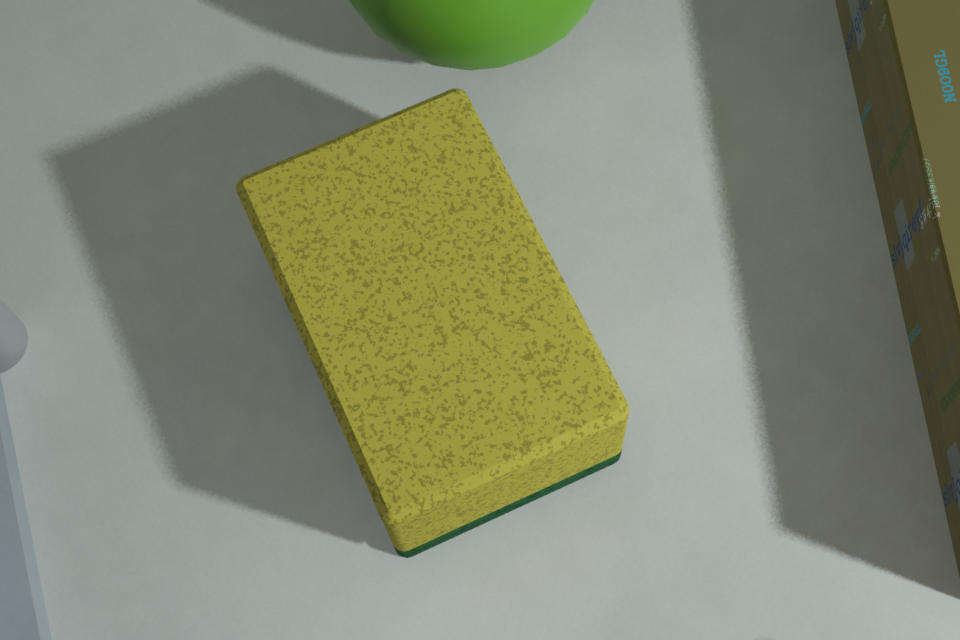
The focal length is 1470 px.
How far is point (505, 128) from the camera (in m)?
0.363
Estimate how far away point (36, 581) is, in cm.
32.4
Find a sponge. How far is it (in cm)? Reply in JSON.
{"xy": [436, 321], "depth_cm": 30.6}
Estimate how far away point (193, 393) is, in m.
0.341
